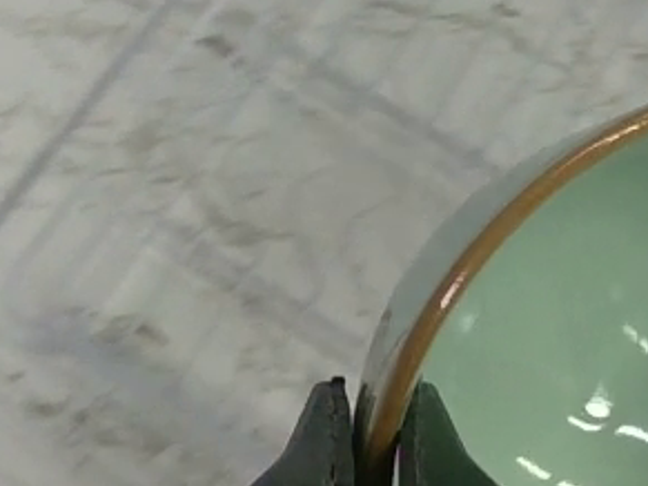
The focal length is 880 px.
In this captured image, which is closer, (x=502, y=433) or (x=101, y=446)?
(x=502, y=433)

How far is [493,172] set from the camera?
0.44 m

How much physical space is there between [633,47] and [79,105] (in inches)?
11.47

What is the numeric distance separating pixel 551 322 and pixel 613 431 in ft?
0.09

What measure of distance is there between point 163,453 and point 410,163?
18.3 cm

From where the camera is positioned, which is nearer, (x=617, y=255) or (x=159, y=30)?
(x=617, y=255)

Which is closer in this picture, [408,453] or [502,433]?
[408,453]

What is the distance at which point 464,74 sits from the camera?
0.46 meters

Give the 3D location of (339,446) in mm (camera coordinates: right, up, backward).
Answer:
(2, -26, -111)

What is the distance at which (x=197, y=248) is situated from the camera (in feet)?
1.39

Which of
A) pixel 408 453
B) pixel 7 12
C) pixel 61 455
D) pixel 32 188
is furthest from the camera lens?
pixel 7 12

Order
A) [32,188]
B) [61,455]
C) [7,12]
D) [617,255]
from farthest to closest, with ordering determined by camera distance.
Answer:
[7,12] > [32,188] > [61,455] > [617,255]

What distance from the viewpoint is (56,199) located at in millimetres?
428

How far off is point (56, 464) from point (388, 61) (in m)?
0.25

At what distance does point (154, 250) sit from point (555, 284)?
293 millimetres

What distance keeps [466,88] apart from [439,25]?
38mm

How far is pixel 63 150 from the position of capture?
43.6cm

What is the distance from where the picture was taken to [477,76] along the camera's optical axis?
458mm

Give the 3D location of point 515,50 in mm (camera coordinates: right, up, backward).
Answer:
(102, 102, -464)

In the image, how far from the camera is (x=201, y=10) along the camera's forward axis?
0.46 m

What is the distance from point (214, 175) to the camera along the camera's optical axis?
17.12 inches

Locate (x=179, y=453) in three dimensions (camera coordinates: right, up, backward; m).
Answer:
(-0.064, -0.095, -0.393)

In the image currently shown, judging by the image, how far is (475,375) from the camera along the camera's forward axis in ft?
0.50
